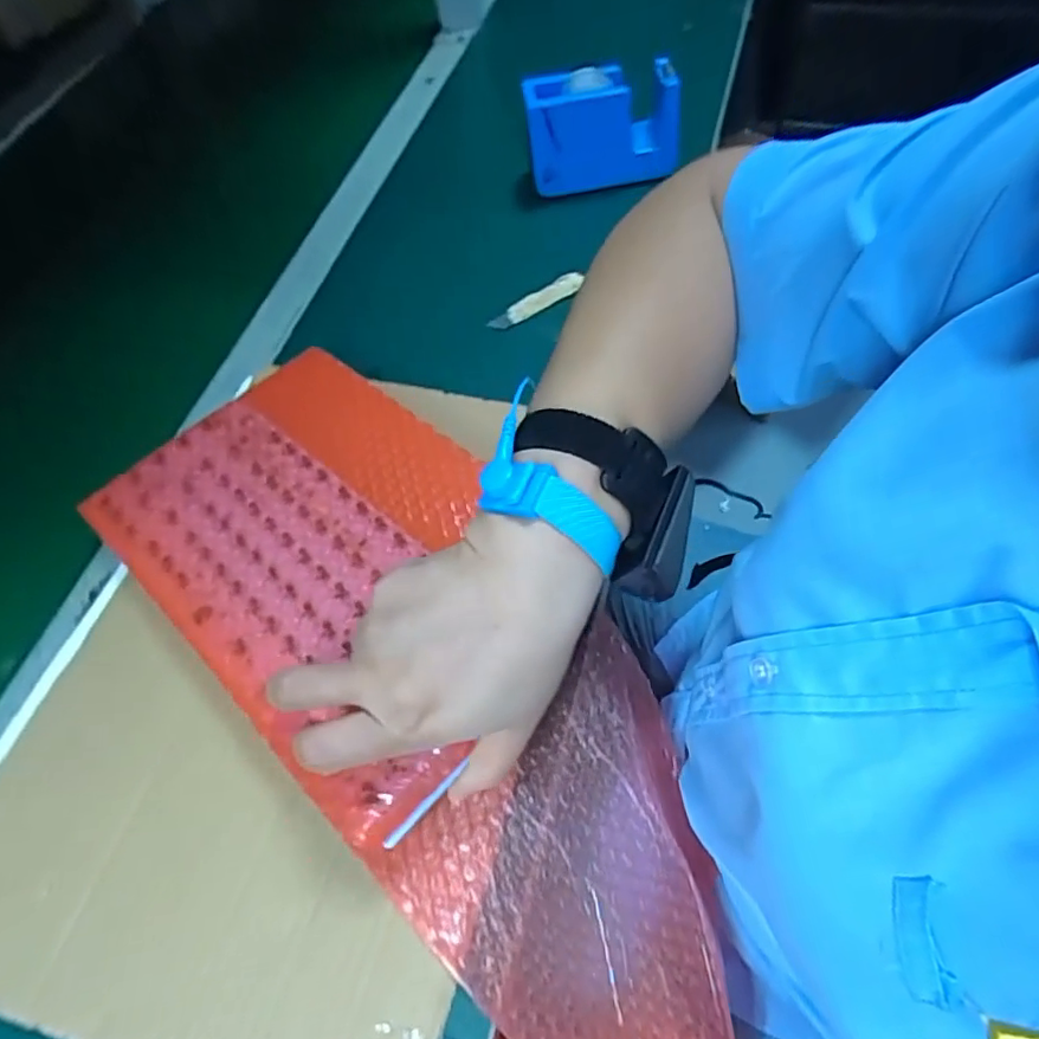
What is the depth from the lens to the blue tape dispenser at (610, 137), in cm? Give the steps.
Edge pixels: (526, 128), (680, 128)
Actual size across the line of sight ~ 13.4 cm
Apparent size = 680 - 526 = 154 px
Focal length ~ 670 px
Depth = focal length * actual size / apparent size = 670 * 13.4 / 154 = 58.3 cm
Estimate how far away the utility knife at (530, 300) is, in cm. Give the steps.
Edge pixels: (491, 327), (583, 277)
Actual size across the line of sight ~ 8.4 cm
Apparent size = sqrt((583 - 491)**2 + (327 - 277)**2) = 105 px
Depth = focal length * actual size / apparent size = 670 * 8.4 / 105 = 53.6 cm
